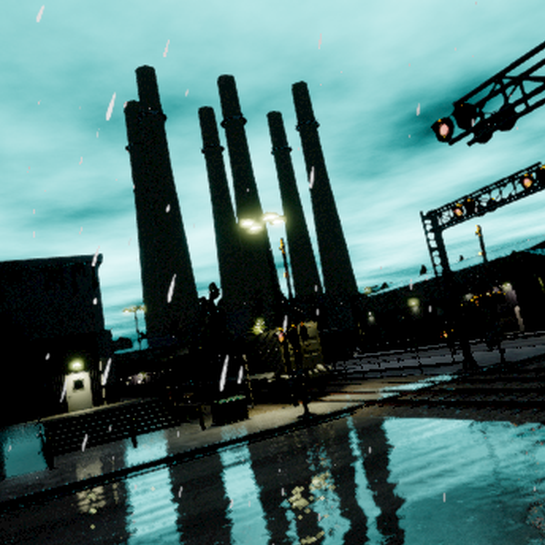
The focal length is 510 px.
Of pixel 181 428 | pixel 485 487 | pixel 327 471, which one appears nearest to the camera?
pixel 485 487

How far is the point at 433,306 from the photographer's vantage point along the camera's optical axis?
61.4m

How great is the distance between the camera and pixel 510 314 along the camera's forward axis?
177 ft

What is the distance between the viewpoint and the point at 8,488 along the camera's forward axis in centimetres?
1813

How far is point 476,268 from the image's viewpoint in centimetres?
5502

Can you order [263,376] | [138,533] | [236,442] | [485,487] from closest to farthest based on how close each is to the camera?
[485,487]
[138,533]
[236,442]
[263,376]

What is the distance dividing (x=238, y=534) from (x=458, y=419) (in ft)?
30.3

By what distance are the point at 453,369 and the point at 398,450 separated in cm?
1659

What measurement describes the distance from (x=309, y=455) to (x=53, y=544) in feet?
23.0

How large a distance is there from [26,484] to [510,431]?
16.1 metres

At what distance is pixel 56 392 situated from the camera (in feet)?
111

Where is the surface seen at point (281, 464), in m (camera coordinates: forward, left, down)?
(14.69, -0.28, 5.53)

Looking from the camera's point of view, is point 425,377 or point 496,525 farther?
point 425,377

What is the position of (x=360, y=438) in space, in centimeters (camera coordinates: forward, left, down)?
(1625, -284, 531)

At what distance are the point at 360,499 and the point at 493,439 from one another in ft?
15.2

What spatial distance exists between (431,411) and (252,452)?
21.1ft

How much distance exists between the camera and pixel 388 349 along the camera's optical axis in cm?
6970

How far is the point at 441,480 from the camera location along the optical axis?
10.4m

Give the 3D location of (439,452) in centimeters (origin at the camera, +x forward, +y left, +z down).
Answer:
(1261, -418, 449)

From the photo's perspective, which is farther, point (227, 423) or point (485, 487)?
point (227, 423)

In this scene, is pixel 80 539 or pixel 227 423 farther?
pixel 227 423

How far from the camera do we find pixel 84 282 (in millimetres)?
51782

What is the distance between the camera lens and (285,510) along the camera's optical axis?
34.4 feet
